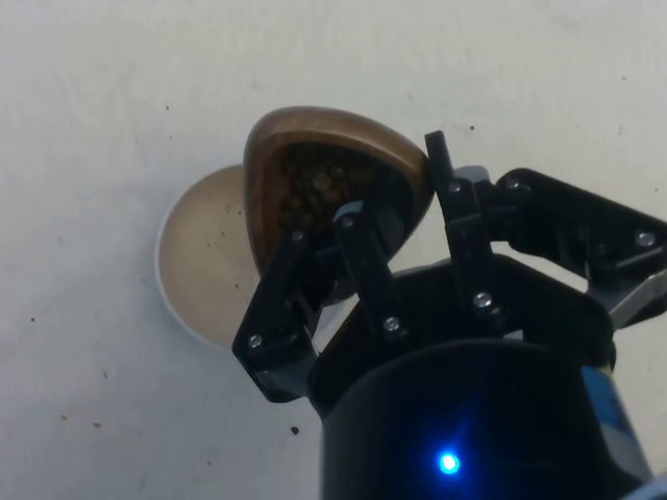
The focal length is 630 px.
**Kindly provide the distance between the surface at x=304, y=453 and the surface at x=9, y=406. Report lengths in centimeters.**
Around 20.4 centimetres.

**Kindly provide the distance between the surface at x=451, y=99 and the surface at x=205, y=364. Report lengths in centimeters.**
Around 24.3 centimetres.

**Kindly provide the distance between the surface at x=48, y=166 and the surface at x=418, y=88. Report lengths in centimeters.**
Around 23.8 centimetres.

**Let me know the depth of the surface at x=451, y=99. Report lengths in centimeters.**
Around 41.4 centimetres.

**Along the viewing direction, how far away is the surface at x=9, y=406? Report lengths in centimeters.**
Around 43.0 centimetres.

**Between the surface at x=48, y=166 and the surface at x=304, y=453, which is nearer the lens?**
The surface at x=48, y=166.

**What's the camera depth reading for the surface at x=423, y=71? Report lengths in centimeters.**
Around 40.8 centimetres.

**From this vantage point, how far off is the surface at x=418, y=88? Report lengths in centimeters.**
Around 41.0 centimetres.

